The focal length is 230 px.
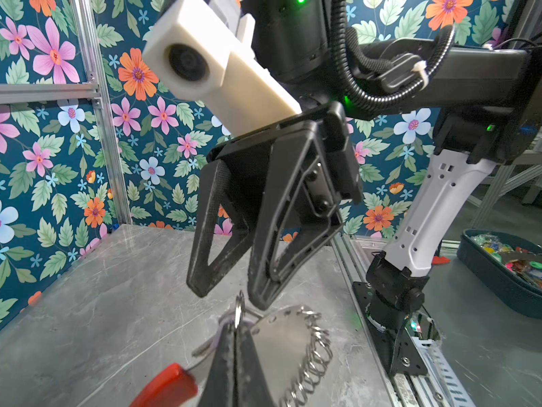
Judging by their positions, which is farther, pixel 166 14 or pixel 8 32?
pixel 8 32

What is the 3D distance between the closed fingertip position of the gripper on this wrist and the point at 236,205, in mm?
87

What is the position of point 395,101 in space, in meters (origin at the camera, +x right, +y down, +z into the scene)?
(0.101, -0.079, 0.208)

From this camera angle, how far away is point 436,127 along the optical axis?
15.86 inches

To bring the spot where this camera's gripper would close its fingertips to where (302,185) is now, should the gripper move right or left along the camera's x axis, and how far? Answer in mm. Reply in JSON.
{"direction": "right", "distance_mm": 32}

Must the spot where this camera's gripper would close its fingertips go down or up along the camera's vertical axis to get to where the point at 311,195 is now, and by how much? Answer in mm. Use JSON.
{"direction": "up", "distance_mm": 56}

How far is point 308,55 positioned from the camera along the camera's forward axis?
176mm

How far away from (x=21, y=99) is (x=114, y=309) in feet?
1.441

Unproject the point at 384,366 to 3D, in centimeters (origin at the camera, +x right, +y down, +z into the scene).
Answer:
(20.0, 27.4, 44.1)

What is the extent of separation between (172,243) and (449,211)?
0.641 meters

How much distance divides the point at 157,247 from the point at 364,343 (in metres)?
0.565

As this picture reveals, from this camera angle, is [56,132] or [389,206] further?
[389,206]

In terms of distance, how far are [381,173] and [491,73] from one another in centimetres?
46.4

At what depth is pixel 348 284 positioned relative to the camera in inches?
24.25

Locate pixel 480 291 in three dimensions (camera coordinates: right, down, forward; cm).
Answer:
(51.1, 20.4, 64.8)

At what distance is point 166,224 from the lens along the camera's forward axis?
0.794 meters

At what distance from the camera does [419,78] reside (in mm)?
209

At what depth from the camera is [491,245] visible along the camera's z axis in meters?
0.707

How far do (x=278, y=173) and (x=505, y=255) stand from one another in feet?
2.699

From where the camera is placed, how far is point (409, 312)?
451 millimetres

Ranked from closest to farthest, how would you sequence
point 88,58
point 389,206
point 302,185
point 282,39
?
point 302,185
point 282,39
point 88,58
point 389,206

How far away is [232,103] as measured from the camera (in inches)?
5.38

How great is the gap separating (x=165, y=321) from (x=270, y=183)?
1.499 ft

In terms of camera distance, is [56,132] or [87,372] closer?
[87,372]

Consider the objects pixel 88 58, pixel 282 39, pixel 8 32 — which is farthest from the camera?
pixel 88 58

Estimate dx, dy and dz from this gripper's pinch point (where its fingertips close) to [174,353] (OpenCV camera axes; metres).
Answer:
(-0.162, 0.207, 0.300)

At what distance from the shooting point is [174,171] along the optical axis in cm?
71.7
